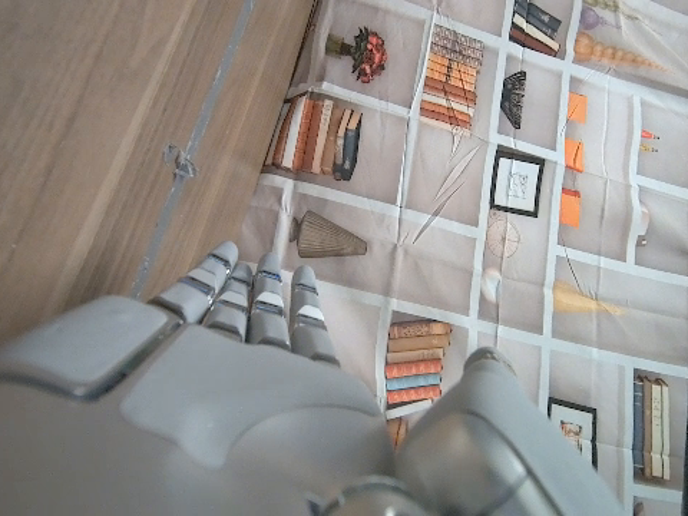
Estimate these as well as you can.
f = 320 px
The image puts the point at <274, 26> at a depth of 16.1 inches.
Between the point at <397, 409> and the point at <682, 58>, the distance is 35.1 inches.
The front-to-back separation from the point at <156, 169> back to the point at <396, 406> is 11.5 inches.
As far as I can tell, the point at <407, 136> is 23.6 inches from the camera.
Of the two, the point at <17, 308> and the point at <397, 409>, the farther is the point at <397, 409>.
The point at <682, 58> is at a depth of 29.0 inches.
